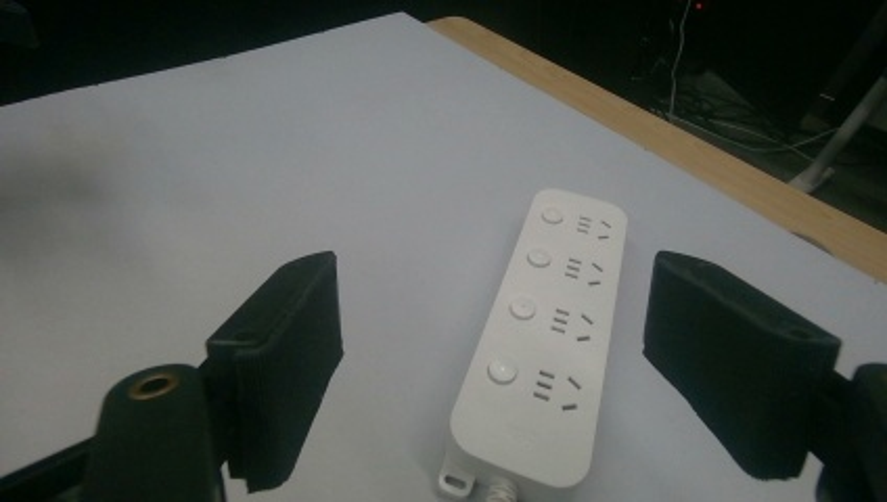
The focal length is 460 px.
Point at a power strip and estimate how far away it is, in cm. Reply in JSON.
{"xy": [528, 402], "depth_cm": 22.3}
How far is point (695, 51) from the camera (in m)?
1.880
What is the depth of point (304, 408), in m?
0.078
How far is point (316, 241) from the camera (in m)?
0.333
